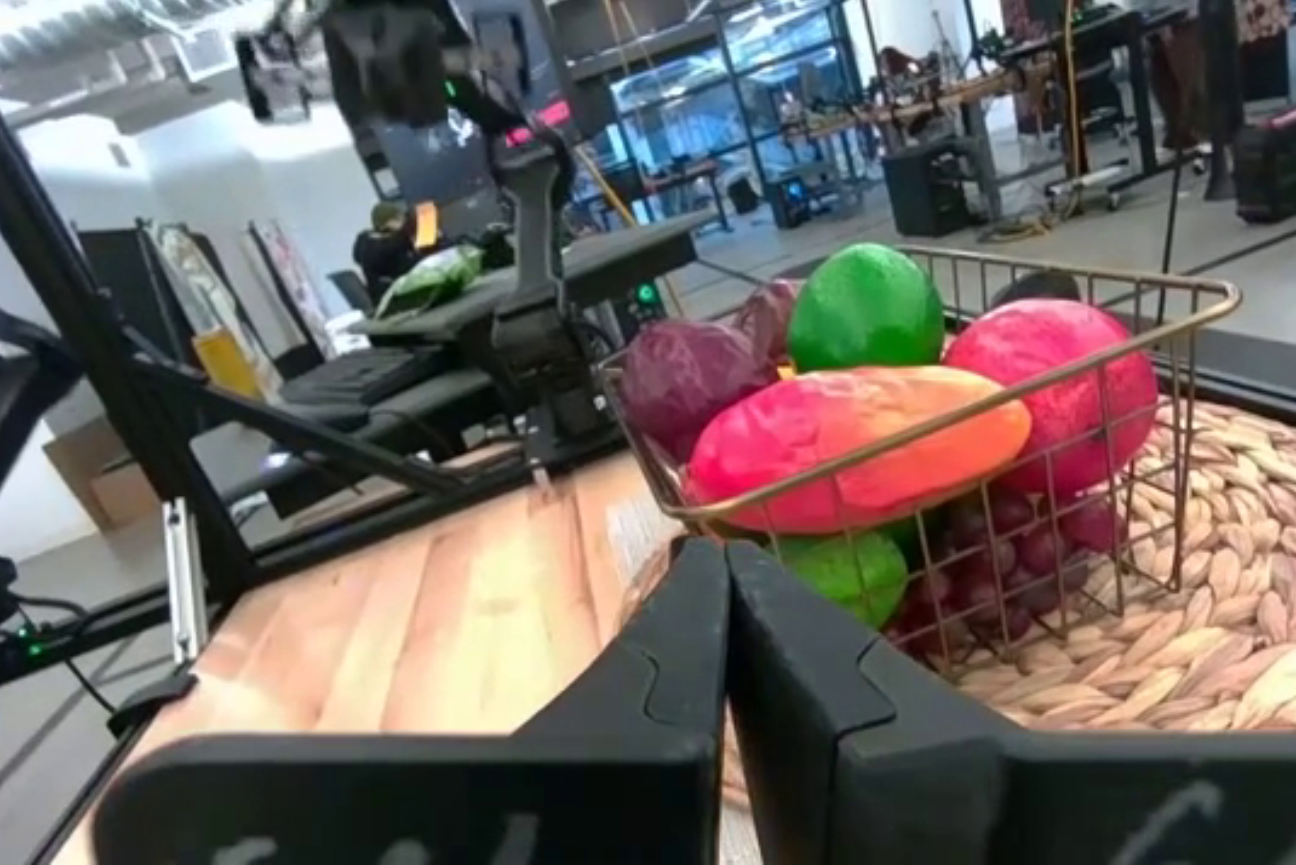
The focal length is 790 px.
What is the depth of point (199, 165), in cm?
514.5
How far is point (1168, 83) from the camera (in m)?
3.93
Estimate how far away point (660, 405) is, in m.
0.34
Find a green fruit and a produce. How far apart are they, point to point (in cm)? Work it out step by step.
Green fruit: at (868, 318), depth ≈ 33.4 cm
Produce: at (1040, 333), depth ≈ 31.0 cm
Gap in the image plane ≈ 6.3 cm
Depth gap = 33.4 - 31.0 = 2.4 cm
Total distance = √(gap in the image plane² + depth gap²) = √(6.3² + 2.4²) = 6.7 cm
